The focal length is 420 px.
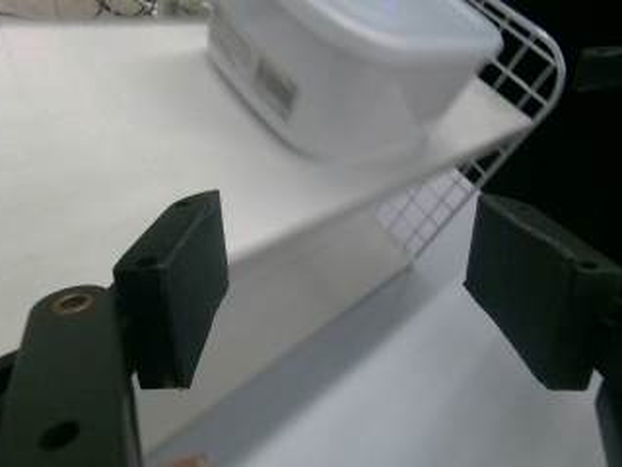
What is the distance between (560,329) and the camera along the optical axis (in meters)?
0.077

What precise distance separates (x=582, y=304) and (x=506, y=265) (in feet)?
0.070

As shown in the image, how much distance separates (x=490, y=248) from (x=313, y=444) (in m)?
0.266

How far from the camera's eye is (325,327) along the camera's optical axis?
0.382 meters

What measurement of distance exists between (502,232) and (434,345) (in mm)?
346

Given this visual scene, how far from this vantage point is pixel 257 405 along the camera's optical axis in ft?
1.040

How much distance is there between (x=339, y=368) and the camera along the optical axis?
1.183ft

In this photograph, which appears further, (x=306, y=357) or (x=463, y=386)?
(x=463, y=386)

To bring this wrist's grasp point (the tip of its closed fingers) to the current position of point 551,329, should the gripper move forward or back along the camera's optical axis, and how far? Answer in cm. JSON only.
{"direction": "back", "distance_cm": 2.8}

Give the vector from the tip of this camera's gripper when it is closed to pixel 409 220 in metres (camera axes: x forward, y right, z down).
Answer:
(0.416, 0.115, -0.011)

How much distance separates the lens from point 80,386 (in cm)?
5.5

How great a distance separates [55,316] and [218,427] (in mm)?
262

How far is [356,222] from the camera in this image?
464mm

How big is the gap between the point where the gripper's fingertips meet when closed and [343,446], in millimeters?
270

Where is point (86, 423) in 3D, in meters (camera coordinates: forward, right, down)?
(0.050, -0.026, 0.022)

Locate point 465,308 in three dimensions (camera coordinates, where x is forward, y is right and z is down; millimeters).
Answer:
(463, 171, 83)

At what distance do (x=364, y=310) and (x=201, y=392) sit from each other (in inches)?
6.94

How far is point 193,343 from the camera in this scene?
86 mm

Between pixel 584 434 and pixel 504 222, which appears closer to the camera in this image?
pixel 504 222

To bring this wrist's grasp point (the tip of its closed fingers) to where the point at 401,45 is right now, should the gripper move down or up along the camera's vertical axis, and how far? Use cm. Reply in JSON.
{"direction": "up", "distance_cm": 7.9}

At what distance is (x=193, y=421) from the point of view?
0.942ft

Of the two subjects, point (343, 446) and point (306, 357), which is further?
point (306, 357)

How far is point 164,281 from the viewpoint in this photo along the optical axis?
73 millimetres

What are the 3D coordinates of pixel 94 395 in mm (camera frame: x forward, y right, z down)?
(53, -27, 20)

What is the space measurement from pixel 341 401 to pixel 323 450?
41 mm

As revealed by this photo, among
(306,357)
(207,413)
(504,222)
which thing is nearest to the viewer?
(504,222)

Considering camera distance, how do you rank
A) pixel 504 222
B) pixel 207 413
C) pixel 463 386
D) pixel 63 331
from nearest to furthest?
1. pixel 63 331
2. pixel 504 222
3. pixel 207 413
4. pixel 463 386
